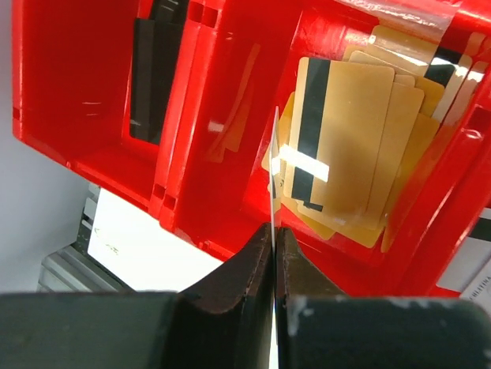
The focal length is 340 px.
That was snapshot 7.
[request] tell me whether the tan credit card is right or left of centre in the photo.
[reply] right
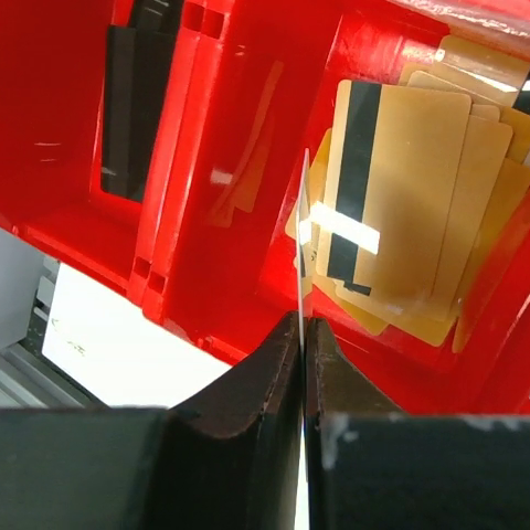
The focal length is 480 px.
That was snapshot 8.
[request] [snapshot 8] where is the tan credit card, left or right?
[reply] right
